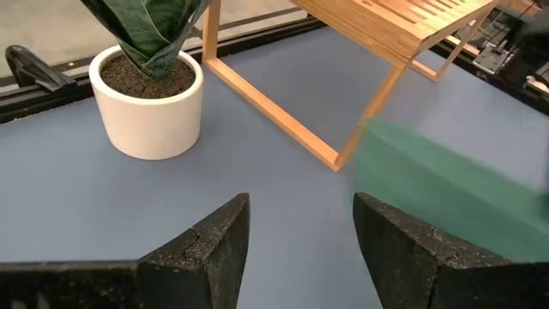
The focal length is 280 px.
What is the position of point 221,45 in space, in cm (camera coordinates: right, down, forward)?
(-8.3, -16.8, 41.5)

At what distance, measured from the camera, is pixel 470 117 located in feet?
1.623

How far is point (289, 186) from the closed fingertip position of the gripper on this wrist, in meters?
0.188

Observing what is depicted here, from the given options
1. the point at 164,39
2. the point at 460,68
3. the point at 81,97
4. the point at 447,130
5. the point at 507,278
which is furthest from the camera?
the point at 460,68

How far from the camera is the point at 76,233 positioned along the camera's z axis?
0.711 ft

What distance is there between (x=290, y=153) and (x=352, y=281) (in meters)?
0.151

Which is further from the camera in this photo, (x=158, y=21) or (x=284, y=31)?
(x=284, y=31)

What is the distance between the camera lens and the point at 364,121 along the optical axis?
0.274 metres

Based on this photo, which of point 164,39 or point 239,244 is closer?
point 239,244

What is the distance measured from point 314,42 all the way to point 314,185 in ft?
1.103

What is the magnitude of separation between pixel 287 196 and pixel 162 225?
0.122 metres

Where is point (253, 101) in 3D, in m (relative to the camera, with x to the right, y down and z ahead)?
(-0.031, -0.073, 0.364)

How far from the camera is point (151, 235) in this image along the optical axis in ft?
0.758

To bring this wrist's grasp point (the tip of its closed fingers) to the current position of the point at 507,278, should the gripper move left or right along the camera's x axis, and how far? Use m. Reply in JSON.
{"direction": "right", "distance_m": 0.026}

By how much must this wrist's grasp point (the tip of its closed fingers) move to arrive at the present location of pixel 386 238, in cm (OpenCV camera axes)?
(2.2, 0.4, -2.9)

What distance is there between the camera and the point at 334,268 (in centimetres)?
25.4

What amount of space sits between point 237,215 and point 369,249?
0.148 ft

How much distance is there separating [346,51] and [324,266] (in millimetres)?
429

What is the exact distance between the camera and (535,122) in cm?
54.3

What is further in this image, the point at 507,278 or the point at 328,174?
the point at 328,174

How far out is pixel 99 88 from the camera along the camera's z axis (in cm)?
22.4

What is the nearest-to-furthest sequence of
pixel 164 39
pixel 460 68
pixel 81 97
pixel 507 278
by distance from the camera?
pixel 507 278 → pixel 164 39 → pixel 81 97 → pixel 460 68

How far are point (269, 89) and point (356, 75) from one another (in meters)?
0.178

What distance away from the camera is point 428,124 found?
1.455ft

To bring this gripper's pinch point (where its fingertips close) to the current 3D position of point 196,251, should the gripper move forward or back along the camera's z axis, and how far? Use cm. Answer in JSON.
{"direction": "back", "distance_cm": 4.8}

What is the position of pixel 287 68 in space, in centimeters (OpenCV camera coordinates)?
(1.7, -14.3, 44.7)

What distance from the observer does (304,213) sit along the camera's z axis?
280 millimetres
